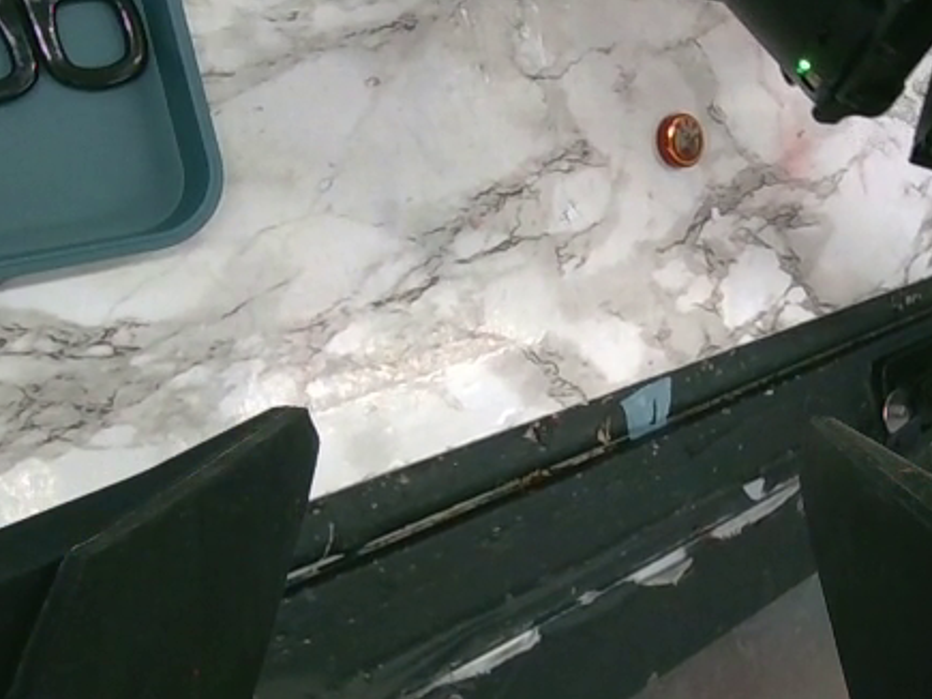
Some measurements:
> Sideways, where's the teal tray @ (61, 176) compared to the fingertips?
Left 15.4 cm
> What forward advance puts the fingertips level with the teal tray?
11.9 cm
